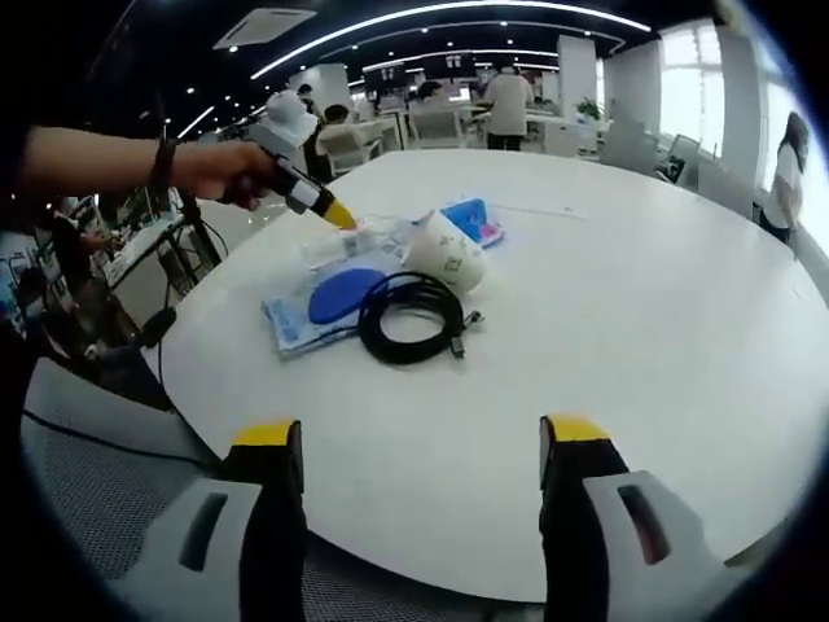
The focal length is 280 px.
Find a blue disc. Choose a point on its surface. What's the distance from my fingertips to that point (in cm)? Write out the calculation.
Where the fingertips would meet: pixel (441, 419), depth ~ 12.8 cm
Blue disc: pixel (323, 302), depth ~ 32.6 cm
Forward = object depth - fingertip depth = 32.6 - 12.8 = 19.8 cm
Right of the fingertips ~ -13.0 cm
Down from the fingertips ~ -6.1 cm
Total distance = sqrt(forward**2 + right**2 + down**2) = sqrt(19.8**2 + (-13.0)**2 + (-6.1)**2) = 24.5 cm
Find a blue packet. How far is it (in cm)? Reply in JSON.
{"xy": [470, 219], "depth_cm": 40.6}
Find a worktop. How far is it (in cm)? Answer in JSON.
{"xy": [622, 297], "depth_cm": 27.9}
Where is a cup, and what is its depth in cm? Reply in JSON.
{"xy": [447, 257], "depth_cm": 28.0}
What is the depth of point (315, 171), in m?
3.23
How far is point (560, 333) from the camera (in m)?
0.26
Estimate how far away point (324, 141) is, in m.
2.31
